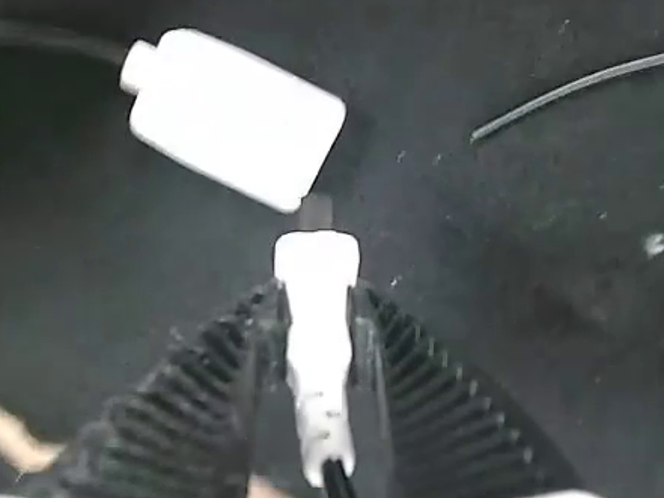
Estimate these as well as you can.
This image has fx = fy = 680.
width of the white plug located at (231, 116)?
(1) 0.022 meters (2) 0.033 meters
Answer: 2
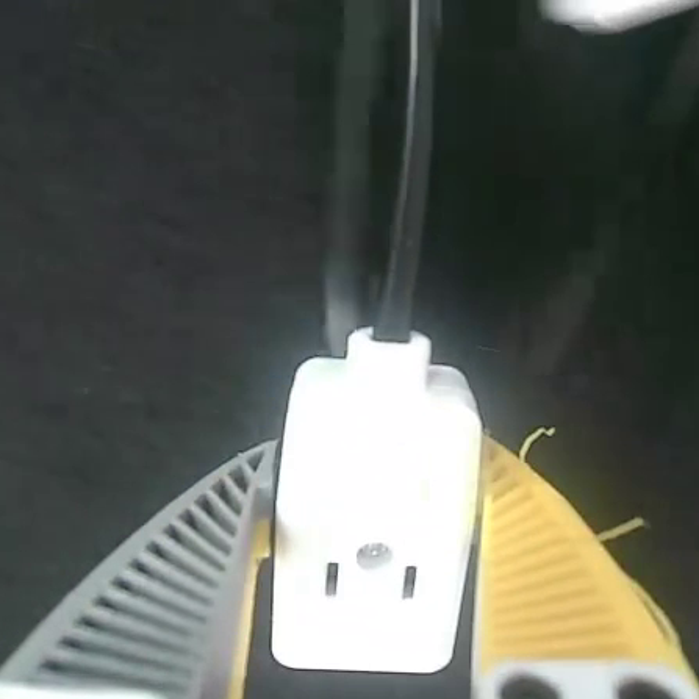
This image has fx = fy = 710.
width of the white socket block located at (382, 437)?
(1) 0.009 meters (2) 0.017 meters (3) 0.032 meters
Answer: 3
